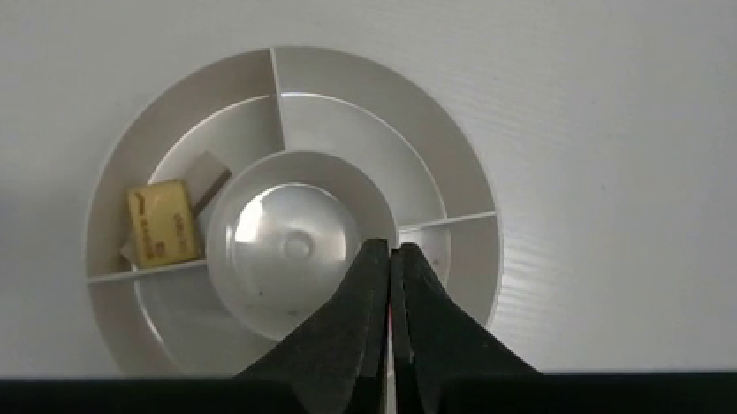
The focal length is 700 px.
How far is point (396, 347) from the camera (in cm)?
9.1
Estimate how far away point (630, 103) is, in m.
0.38
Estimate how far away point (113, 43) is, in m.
0.33
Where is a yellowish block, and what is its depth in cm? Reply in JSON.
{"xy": [167, 239], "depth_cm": 25.8}
